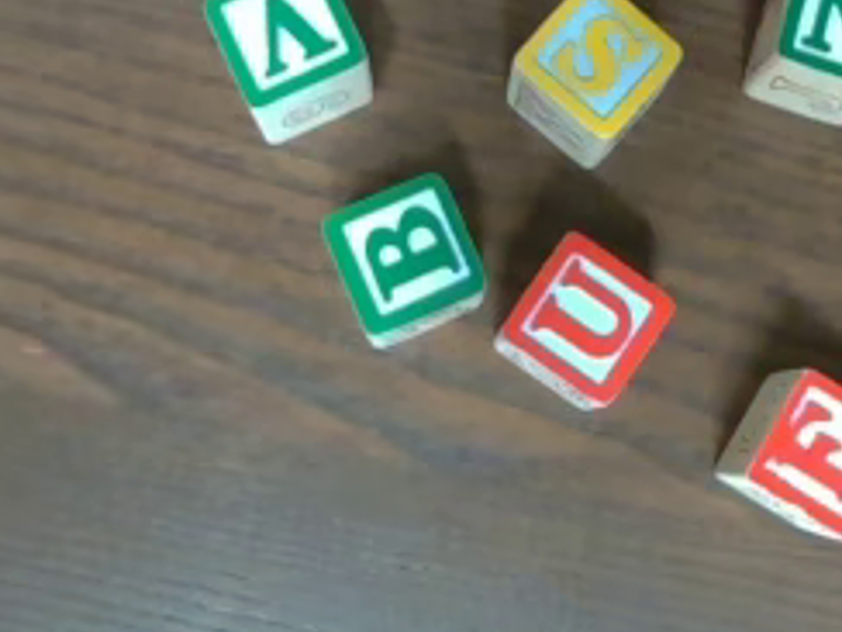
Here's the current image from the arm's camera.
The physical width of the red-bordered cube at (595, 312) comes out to 30 millimetres.
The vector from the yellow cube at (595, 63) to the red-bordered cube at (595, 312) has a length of 59 millimetres.
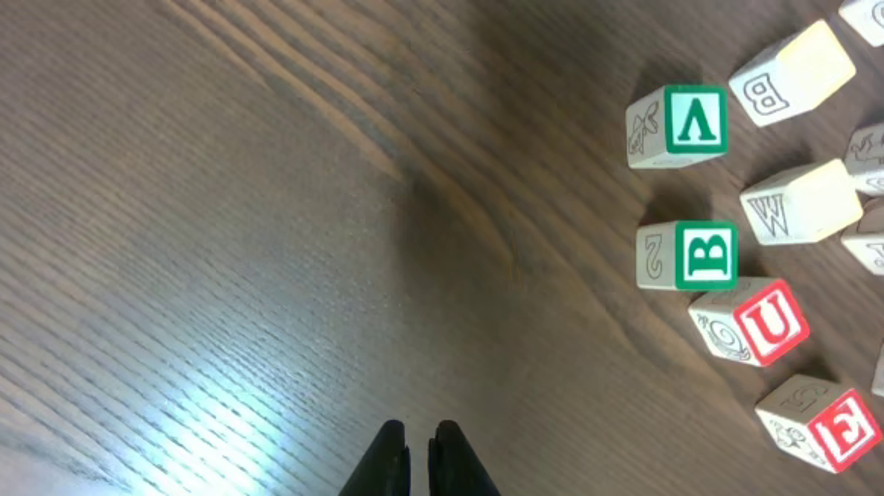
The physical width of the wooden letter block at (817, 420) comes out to 42 millimetres.
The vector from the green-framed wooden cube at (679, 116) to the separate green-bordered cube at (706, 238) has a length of 55 millimetres.
